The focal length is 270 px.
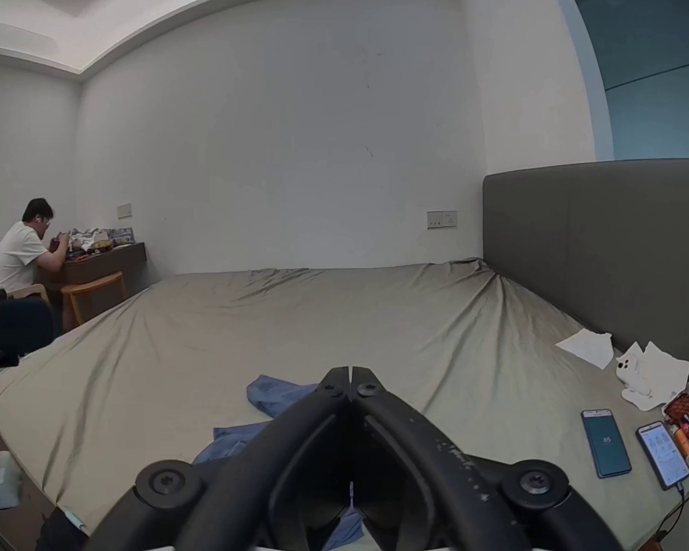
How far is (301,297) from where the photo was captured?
1105mm

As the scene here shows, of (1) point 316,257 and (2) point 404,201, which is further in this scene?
(1) point 316,257

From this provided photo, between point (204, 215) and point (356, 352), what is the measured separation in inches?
52.31

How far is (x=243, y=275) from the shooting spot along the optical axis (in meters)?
1.483

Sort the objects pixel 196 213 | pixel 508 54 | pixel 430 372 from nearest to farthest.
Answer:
pixel 430 372, pixel 508 54, pixel 196 213

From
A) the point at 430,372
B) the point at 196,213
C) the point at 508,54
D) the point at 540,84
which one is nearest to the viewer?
the point at 430,372

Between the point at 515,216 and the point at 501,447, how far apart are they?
38.93 inches

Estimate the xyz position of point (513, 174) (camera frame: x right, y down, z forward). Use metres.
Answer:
(0.747, -0.435, 0.960)

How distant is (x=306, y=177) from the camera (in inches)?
54.74

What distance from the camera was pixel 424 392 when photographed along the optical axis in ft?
1.688

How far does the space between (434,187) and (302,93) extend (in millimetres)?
921

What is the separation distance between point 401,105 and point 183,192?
1.427 metres

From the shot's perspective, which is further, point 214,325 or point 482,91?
point 482,91

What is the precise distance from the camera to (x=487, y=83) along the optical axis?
3.466 ft

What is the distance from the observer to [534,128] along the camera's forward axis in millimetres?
791

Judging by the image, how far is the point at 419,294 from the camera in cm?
104.7

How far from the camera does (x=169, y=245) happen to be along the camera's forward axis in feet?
5.113

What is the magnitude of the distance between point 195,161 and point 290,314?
119.6cm

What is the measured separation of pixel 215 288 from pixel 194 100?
1.206 metres

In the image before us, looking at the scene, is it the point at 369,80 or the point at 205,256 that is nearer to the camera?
the point at 369,80

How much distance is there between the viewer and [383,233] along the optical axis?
145.2cm

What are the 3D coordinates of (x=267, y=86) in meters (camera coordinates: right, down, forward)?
(-0.461, -1.083, 1.245)

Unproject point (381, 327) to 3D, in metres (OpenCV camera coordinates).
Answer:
(0.113, 0.164, 0.814)
